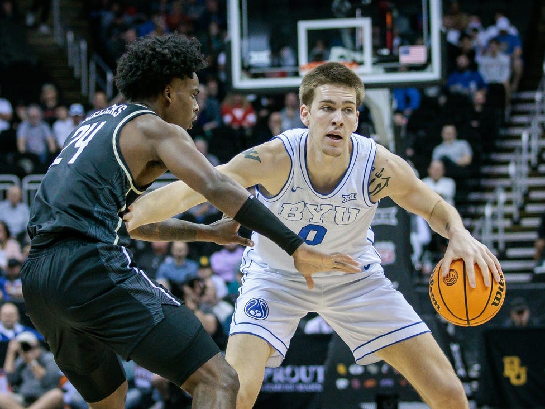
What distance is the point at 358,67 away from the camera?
9.91 m

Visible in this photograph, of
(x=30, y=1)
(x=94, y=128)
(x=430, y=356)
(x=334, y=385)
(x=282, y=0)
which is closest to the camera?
(x=94, y=128)

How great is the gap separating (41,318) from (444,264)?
2.28 m

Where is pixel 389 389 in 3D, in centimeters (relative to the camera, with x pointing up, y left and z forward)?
(-200, -127, 891)

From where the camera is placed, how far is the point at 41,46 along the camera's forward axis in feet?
58.3

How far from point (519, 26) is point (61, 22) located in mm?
10155

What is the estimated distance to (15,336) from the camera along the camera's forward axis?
960 centimetres

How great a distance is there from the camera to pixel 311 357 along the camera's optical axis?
9.23 metres

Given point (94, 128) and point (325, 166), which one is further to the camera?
point (325, 166)

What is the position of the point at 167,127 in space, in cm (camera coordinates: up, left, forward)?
(37, 50, 389)

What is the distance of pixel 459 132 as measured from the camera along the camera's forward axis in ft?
47.0

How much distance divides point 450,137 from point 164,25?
268 inches

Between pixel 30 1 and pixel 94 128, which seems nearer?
pixel 94 128

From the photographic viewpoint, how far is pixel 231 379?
3852mm

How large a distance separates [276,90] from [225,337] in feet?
9.72

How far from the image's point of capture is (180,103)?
13.7 feet

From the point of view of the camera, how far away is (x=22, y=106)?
584 inches

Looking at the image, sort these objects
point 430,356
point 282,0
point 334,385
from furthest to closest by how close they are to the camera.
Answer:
1. point 282,0
2. point 334,385
3. point 430,356

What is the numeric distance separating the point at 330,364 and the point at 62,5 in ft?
40.9

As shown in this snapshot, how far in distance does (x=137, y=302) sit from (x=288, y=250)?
74cm

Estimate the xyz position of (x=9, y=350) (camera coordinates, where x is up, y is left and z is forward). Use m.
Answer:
(-1.62, 2.92, 9.11)

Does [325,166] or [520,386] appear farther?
[520,386]

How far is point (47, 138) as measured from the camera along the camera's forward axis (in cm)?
1413
